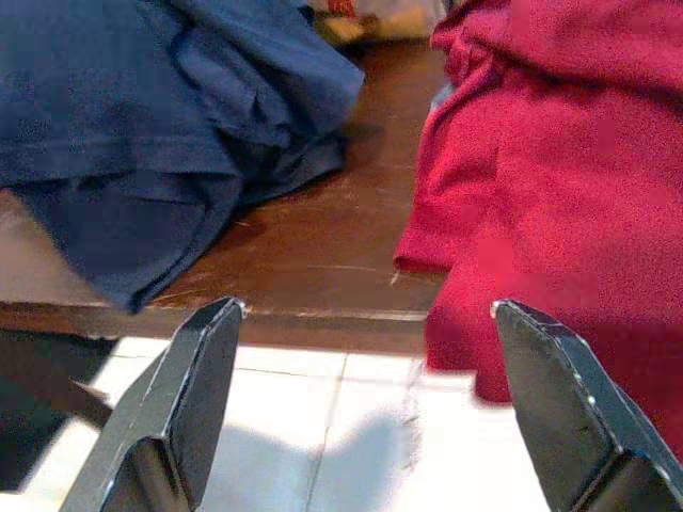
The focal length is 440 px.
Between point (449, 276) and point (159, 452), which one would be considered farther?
point (449, 276)

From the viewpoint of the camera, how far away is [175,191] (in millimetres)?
302

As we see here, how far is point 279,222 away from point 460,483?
2.221 feet

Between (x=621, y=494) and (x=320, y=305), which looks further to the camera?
(x=320, y=305)

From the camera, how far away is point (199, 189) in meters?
0.313

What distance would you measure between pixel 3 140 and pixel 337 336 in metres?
0.234

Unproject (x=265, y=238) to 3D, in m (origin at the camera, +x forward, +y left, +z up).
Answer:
(0.306, 0.058, 0.011)

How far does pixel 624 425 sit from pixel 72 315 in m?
0.357

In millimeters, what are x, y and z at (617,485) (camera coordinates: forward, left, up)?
(69, -43, -37)

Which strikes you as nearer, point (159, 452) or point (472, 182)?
point (159, 452)

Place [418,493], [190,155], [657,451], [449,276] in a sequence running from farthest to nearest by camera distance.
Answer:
[418,493]
[190,155]
[449,276]
[657,451]

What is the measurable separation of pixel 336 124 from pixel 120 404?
303mm

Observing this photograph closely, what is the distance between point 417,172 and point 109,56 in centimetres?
20.8

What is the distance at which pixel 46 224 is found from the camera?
304 mm

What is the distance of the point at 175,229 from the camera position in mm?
310

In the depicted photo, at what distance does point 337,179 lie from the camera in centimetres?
33.2

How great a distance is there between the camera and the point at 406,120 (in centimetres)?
36.4

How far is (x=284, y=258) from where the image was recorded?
28.7 centimetres

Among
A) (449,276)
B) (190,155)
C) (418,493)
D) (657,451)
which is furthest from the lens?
(418,493)

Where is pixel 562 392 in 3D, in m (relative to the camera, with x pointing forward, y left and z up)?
(0.079, -0.039, -0.025)

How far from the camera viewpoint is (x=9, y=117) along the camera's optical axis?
10.16 inches

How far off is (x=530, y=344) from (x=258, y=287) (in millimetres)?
206

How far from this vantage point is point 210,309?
0.322 ft
